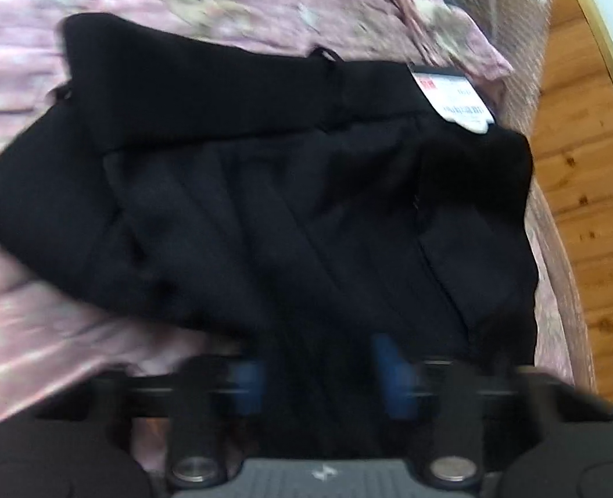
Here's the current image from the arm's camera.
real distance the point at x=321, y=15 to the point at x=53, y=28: 22.0 centimetres.
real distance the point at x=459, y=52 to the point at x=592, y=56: 23.0 centimetres.
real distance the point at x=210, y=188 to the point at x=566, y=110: 60.6 centimetres.
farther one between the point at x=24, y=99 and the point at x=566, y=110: The point at x=566, y=110.
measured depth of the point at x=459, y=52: 49.2 centimetres.
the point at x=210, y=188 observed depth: 16.5 centimetres.
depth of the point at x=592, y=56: 49.8 centimetres.
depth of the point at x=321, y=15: 30.1 centimetres.
